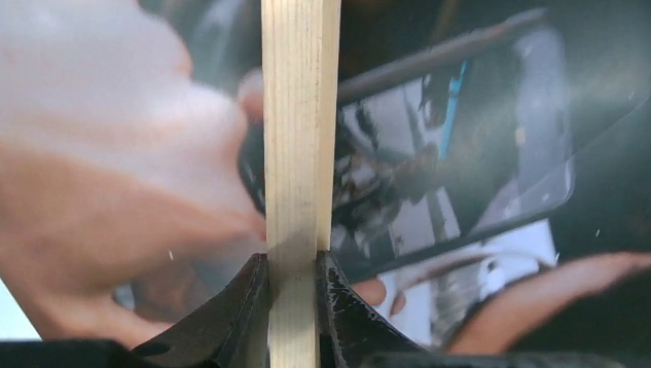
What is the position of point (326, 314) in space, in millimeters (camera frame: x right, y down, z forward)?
(0, 27, 90)

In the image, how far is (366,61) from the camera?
0.443 feet

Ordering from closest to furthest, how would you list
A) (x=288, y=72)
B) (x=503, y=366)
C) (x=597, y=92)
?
(x=503, y=366), (x=288, y=72), (x=597, y=92)

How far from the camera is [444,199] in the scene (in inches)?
6.08

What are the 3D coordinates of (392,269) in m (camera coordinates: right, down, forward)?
(0.025, 0.032, 0.166)

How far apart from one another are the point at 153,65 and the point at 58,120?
0.124ft

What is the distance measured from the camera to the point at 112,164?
14.7 centimetres

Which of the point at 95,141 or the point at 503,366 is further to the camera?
the point at 95,141

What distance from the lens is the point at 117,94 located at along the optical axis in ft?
0.45

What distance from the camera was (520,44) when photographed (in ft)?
0.44

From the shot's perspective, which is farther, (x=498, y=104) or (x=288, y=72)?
(x=498, y=104)

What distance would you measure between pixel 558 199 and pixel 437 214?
0.04 m

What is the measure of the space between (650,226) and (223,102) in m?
0.16

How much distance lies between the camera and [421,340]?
0.18 metres

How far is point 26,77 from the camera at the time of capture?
135mm

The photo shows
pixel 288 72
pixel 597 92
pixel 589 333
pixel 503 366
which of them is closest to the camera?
pixel 503 366

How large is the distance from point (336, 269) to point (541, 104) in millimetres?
84

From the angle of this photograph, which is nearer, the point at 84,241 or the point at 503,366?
the point at 503,366

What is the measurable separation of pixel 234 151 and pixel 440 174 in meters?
0.07

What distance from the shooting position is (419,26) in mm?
131

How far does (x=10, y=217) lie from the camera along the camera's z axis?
0.505ft

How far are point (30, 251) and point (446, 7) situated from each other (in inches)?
6.53

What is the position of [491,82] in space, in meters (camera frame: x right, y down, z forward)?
(0.052, -0.032, 0.138)
